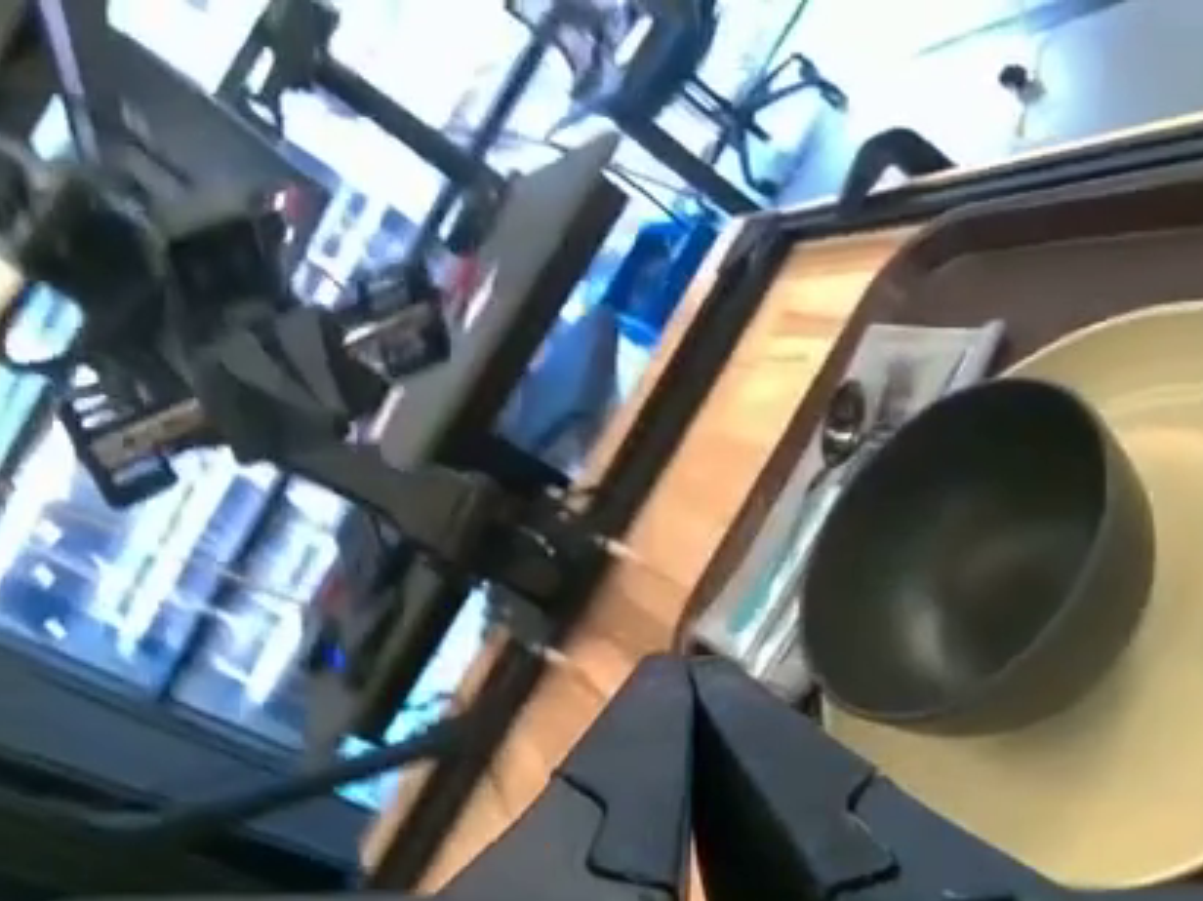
> The bowl: how wide in meters?
Roughly 0.139 metres.
> If I'm looking through this camera, how far away is the bowl in meters?
Roughly 0.413 metres.
> Please determine how far apart the tray located at (1049, 261) and the bowl located at (979, 574) are. Give it in meters.
Roughly 0.218 metres.
> What's the depth to the tray in meters?
Roughly 0.525 metres.
